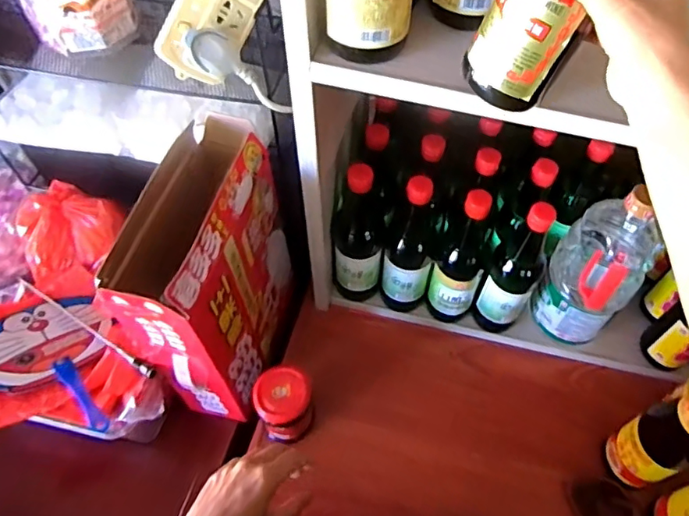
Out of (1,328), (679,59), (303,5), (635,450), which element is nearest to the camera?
(679,59)

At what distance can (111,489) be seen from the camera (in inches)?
36.67

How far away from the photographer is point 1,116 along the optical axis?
0.71m

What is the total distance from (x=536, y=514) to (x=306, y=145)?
21.79 inches

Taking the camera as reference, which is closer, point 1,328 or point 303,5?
point 303,5

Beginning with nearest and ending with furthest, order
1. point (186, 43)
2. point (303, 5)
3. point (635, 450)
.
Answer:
point (303, 5)
point (186, 43)
point (635, 450)

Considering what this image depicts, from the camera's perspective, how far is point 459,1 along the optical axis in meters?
0.44

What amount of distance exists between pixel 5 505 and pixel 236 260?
617 mm

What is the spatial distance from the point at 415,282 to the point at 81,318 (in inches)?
17.84

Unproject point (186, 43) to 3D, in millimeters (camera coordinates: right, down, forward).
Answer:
(-149, -206, 521)

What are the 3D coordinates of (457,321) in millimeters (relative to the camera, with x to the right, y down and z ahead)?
(173, 95, 810)

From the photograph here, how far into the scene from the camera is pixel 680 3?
0.954 feet

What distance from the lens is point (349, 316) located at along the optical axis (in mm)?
826

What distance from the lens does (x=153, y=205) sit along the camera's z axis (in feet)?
1.87

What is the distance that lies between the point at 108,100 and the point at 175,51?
0.669 feet

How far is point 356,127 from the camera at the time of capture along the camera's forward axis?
28.13 inches

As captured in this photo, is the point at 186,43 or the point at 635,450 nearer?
the point at 186,43

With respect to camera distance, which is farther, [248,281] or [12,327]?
[12,327]

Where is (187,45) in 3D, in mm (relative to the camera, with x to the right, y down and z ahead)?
(-148, -204, 523)

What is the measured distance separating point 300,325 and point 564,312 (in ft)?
1.26

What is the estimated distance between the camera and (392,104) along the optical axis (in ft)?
2.26

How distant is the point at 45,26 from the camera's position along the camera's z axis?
0.60 metres

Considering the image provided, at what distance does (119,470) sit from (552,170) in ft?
2.64
